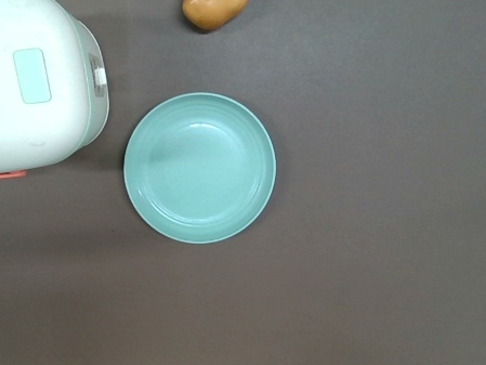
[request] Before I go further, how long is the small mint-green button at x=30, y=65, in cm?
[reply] 4.4
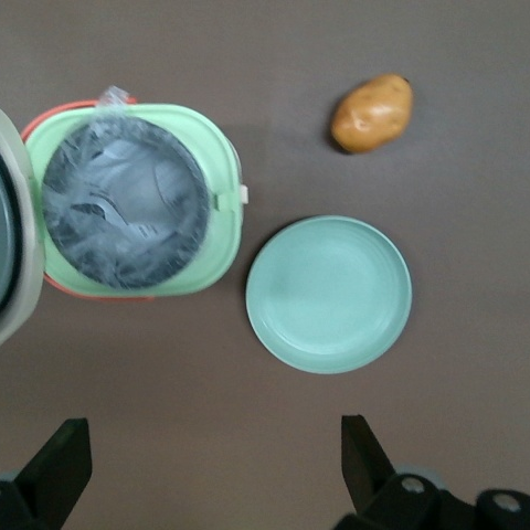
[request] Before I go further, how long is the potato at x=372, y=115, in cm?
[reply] 8.9
